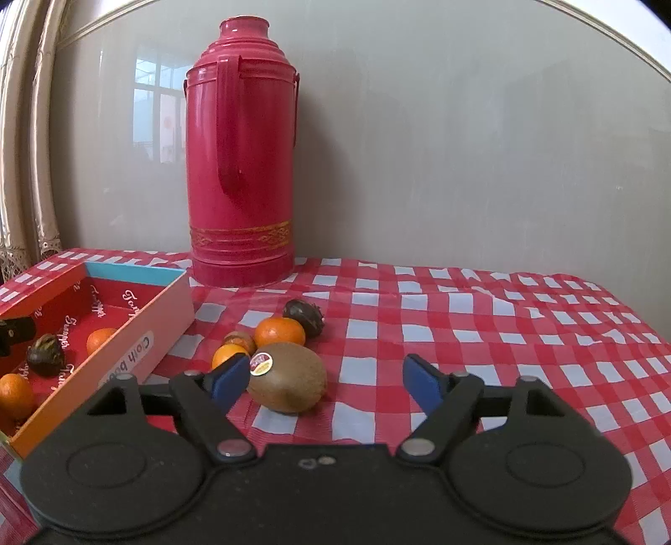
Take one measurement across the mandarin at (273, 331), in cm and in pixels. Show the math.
True span ≈ 4.1 cm
Opposite edges: (254, 333), (304, 330)
Span in the image = sqrt((304 - 254)^2 + (333 - 330)^2) = 50 px
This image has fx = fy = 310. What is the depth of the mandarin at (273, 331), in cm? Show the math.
Depth = focal length * true span / span in the image = 310 * 4.1 / 50 = 25.4 cm
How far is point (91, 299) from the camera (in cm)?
31.7
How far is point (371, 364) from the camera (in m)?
0.263
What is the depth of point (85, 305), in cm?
30.6
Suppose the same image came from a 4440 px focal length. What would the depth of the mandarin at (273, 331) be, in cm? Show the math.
Depth = focal length * true span / span in the image = 4440 * 4.1 / 50 = 364.1 cm
